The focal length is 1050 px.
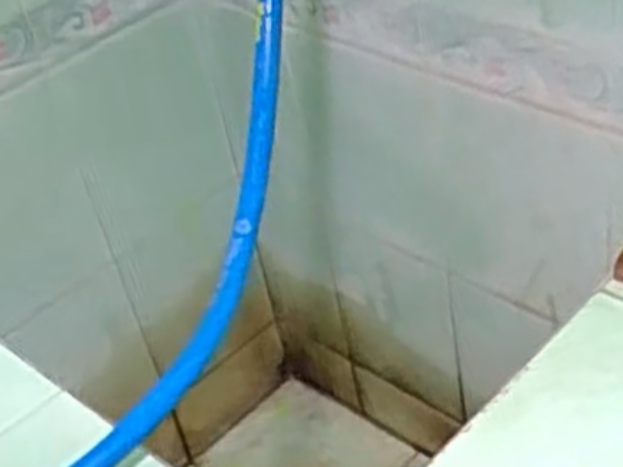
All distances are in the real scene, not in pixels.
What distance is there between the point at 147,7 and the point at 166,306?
38.3 cm

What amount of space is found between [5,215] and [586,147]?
0.664 m

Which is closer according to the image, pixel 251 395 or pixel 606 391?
pixel 606 391

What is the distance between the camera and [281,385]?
158.1 centimetres

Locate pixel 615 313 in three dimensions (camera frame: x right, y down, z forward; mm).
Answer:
(209, 55, 706)

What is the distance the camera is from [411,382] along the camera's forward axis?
1.454 m

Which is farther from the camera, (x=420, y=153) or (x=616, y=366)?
(x=420, y=153)

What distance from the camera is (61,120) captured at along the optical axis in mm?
1274

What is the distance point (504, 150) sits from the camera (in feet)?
3.457

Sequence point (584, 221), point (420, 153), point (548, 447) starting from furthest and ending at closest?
point (420, 153)
point (584, 221)
point (548, 447)

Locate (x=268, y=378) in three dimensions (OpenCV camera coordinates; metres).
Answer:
(-0.063, 0.217, 1.572)

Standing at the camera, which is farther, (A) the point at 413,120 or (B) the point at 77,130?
(B) the point at 77,130

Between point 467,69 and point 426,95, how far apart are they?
89mm

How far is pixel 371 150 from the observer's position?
1214 mm

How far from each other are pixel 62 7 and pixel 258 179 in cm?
58.8

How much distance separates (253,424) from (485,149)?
2.243 feet

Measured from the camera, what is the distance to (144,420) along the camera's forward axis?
2.108 feet

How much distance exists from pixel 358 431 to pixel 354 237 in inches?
14.34

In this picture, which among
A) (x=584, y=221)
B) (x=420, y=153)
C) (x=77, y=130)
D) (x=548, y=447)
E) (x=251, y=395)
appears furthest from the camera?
(x=251, y=395)

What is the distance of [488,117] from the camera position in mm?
1035

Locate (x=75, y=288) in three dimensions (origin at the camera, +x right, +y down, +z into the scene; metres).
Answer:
(-0.289, 0.070, 1.325)

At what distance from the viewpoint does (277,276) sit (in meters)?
1.468

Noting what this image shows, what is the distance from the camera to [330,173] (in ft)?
4.297
